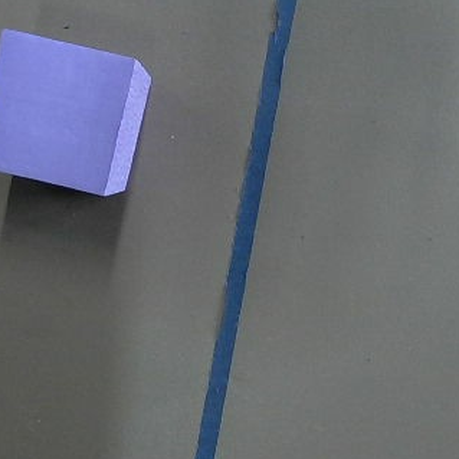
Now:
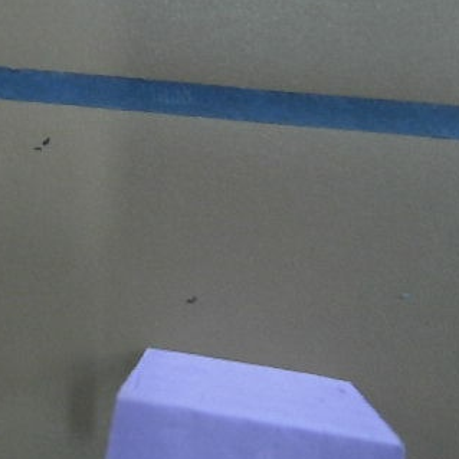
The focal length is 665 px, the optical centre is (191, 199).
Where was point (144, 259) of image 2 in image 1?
[41, 2]
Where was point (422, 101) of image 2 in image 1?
out of view
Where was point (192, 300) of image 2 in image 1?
[66, 27]
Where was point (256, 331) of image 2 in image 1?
[102, 47]
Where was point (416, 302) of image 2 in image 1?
[193, 36]
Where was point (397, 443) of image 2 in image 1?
[133, 59]
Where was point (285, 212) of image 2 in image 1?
out of view
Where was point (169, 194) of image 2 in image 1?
out of view
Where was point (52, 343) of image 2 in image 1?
out of view
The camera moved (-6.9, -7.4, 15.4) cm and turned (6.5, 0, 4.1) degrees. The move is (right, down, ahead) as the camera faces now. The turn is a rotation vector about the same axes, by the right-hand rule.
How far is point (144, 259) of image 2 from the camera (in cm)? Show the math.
In image 1: (41, 2)
Lens distortion: small
With the camera's turn undone = (41, 2) rotated by (-6.5, 0, -4.1) degrees = (34, 92)
Disparity in y = 92 - 259 = -167 px
Pixels from centre = 92 - 199 = -107 px
Depth = (focal length * move down - pixels from centre * move ahead) / disparity = (665 * (-7.4) - (-107) * 15.4) / (-167) = (-4921 - (-1647.8)) / (-167) = -3273.2 / (-167) = 19.6 cm
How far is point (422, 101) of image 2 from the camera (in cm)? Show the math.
In image 1: out of view, so can't triangulate
Depth by eye ≈ 19.7 cm
